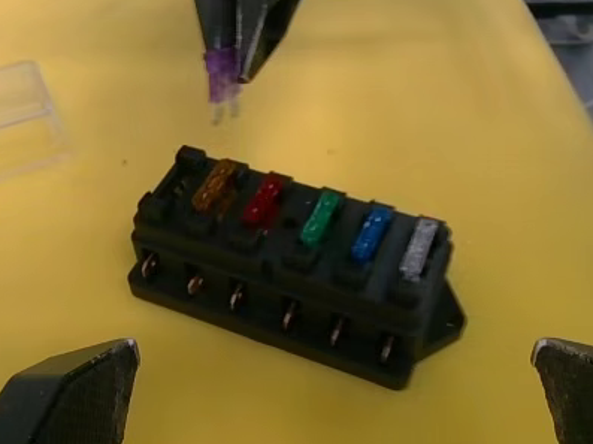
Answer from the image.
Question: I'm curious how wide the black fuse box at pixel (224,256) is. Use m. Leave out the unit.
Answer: 0.049

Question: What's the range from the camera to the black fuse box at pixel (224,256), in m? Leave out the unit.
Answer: 0.171

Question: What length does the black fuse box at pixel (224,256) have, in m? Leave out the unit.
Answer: 0.105

